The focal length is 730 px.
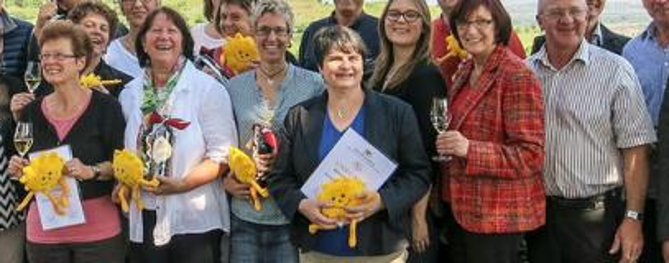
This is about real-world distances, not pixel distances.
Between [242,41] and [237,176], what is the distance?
1090 mm

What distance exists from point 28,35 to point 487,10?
13.2 ft

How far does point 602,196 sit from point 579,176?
0.59 feet

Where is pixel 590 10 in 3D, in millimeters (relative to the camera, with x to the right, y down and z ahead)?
(1945, -917, 5524)

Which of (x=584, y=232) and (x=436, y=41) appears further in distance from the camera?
(x=436, y=41)

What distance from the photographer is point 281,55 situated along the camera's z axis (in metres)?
4.46

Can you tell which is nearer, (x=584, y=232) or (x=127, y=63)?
(x=584, y=232)

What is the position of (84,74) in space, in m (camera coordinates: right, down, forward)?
(-1.69, -0.38, 4.90)

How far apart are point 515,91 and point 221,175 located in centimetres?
182

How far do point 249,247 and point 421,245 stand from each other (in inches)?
40.8

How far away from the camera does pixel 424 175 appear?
13.2 ft

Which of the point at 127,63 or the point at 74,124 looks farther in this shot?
the point at 127,63

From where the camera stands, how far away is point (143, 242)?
4.40 meters

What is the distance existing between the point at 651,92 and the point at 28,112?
3.94 metres

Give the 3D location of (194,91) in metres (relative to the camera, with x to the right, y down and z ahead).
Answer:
(-0.86, -0.25, 4.45)

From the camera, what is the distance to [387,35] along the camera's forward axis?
445cm

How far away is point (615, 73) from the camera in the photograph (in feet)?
13.0

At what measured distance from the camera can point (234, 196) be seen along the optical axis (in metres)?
4.46

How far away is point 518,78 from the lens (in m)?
3.87

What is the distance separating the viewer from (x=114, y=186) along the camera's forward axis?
4.42m

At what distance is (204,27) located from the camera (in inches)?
234
